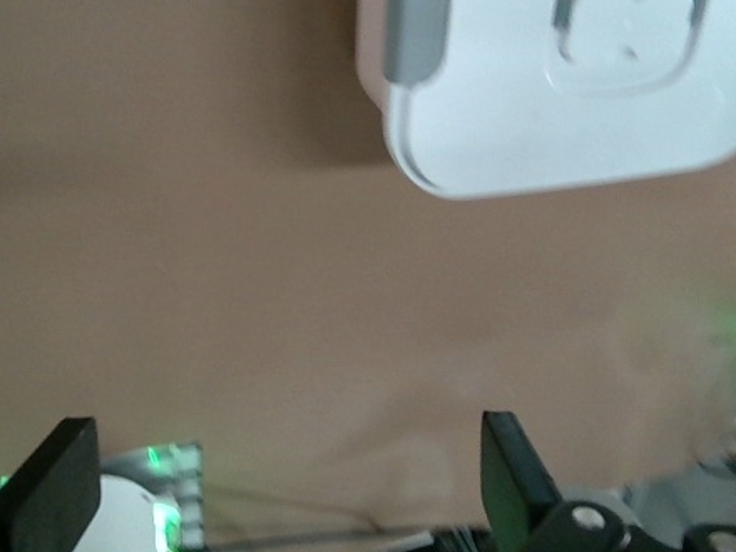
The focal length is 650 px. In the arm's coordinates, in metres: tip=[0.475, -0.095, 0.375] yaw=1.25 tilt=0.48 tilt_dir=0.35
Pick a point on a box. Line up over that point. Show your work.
Box: pixel (599, 9)
Where the gripper would land: (166, 55)
Offset right in the picture ~ 0.264 m
Offset up in the picture ~ 0.041 m
Picture right, in the arm's axes = (cos(yaw), sin(yaw)) = (cos(1.25), sin(1.25)) = (0.315, 0.949)
Picture up, in the arm's axes = (-sin(yaw), cos(yaw)) = (-0.949, 0.315)
Move = offset right * picture right + offset up * picture up = 0.264 * (0.315, 0.949) + 0.041 * (-0.949, 0.315) = (0.044, 0.263) m
Goal = tip + move = (0.475, -0.095) + (0.044, 0.263) = (0.519, 0.168) m
Length of the move = sqrt(0.044**2 + 0.263**2) = 0.267 m
Lined up before the move (within 0.02 m)? 0.267 >= 0.02, so no
